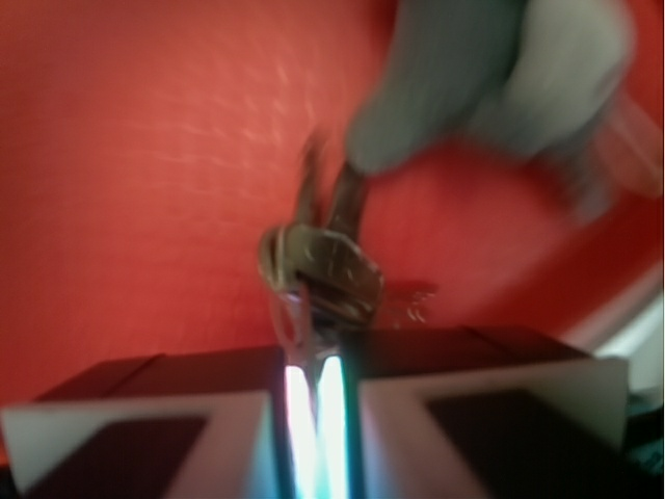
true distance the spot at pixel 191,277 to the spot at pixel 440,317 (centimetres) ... 8
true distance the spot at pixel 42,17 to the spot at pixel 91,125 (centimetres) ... 4
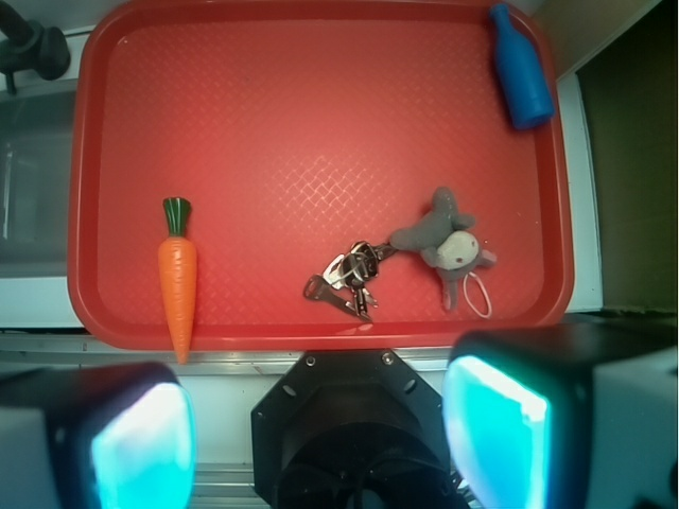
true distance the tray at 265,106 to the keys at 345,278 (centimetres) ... 16
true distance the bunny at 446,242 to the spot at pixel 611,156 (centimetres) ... 18
